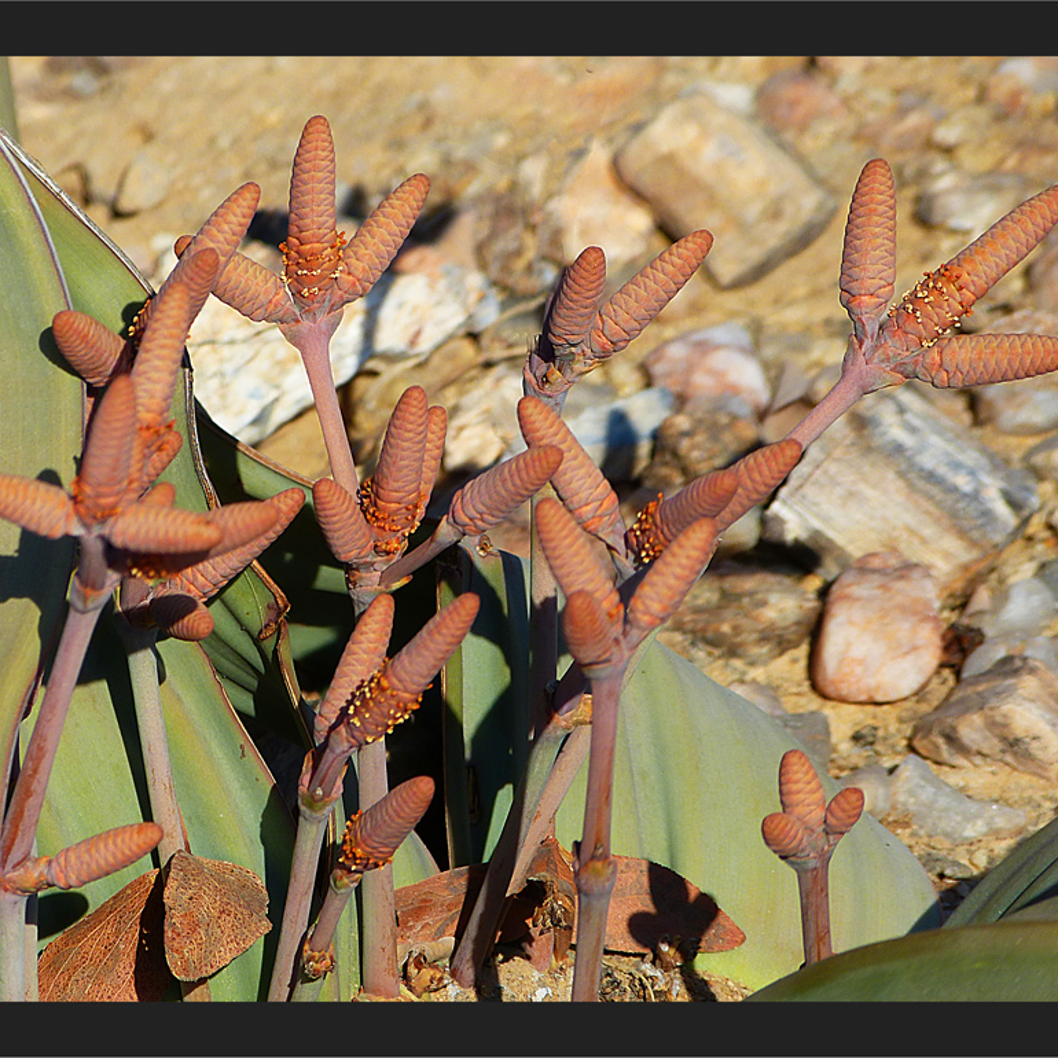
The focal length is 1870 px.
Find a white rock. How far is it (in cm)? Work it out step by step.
Position in the image: (878, 632)
Edge pixels: (848, 701), (906, 561)
Apparent size = sqrt((906 - 848)^2 + (701 - 561)^2) = 152 px
Actual size: about 3.7 cm
Depth = focal length * actual size / apparent size = 1870 * 3.7 / 152 = 45.5 cm
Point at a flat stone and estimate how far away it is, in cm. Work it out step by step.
Position in the image: (364, 331)
Edge pixels: (194, 389), (491, 287)
Apparent size = sqrt((491 - 194)^2 + (389 - 287)^2) = 314 px
Actual size: about 9.2 cm
Depth = focal length * actual size / apparent size = 1870 * 9.2 / 314 = 54.8 cm
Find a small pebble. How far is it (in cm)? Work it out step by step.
Position in the image: (748, 613)
Edge pixels: (676, 610), (816, 616)
Apparent size = sqrt((816 - 676)^2 + (616 - 610)^2) = 140 px
Actual size: about 3.6 cm
Depth = focal length * actual size / apparent size = 1870 * 3.6 / 140 = 48.1 cm
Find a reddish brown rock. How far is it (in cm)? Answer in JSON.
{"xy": [1009, 722], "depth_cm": 42.6}
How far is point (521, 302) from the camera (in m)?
0.570
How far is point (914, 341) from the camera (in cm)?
30.8
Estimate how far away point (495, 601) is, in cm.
35.6
